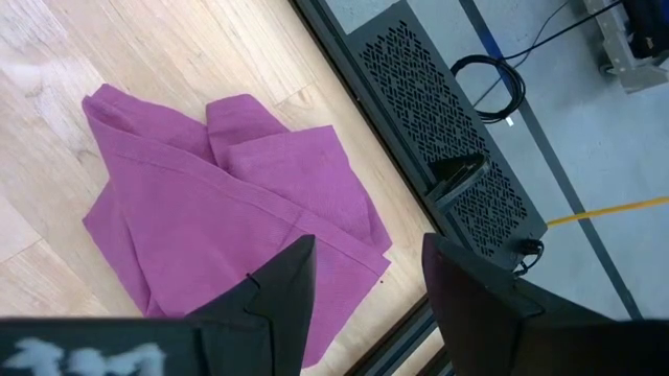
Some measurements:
| side offset the purple-magenta cloth at (x=209, y=198) | Left: 9.8cm |
| TCP to the purple-magenta cloth at (x=209, y=198) along tool axis | 12.0cm |
